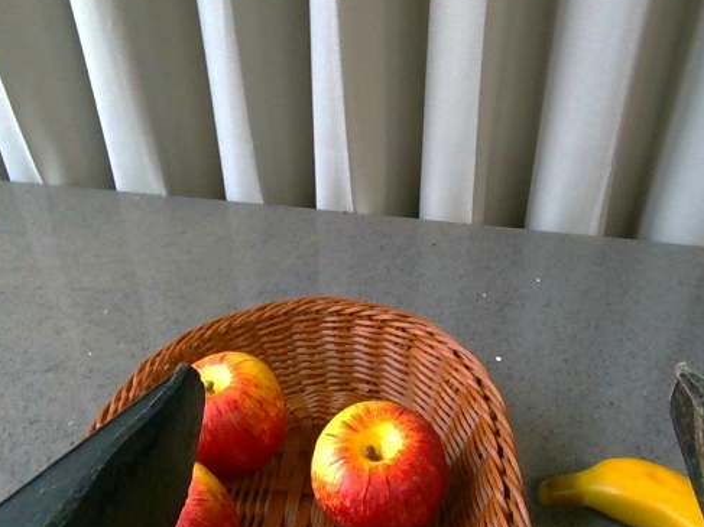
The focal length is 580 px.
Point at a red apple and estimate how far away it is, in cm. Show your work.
Position in the image: (378, 472)
Edge pixels: (317, 440), (441, 502)
Apparent size = sqrt((441 - 317)^2 + (502 - 440)^2) = 139 px
True size ≈ 7.1 cm
Distance = focal length * true size / apparent size = 580 * 7.1 / 139 = 29.6 cm
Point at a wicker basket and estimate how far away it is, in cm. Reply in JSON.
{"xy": [337, 351], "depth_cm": 42.1}
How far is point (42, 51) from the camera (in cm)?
68.2
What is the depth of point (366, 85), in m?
0.613
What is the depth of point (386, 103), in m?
0.636
